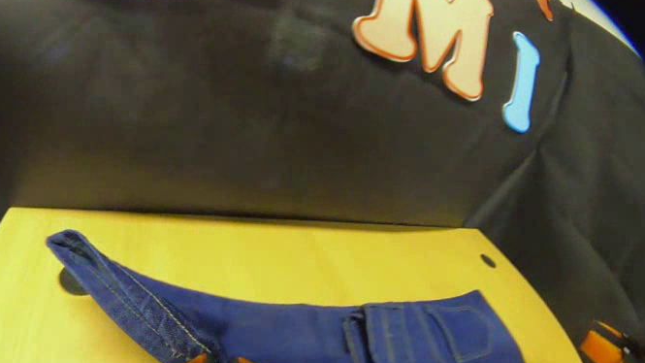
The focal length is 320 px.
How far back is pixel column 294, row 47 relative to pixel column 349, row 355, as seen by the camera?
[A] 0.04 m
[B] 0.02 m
[A]
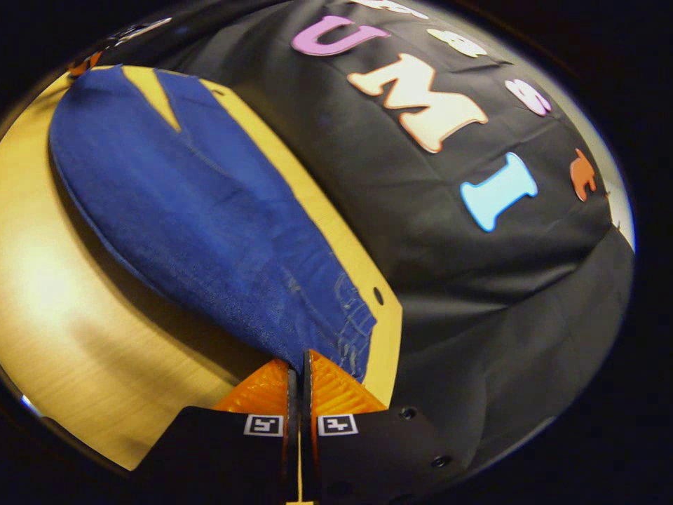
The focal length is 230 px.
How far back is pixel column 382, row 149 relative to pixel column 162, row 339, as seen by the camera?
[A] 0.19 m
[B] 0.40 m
[B]
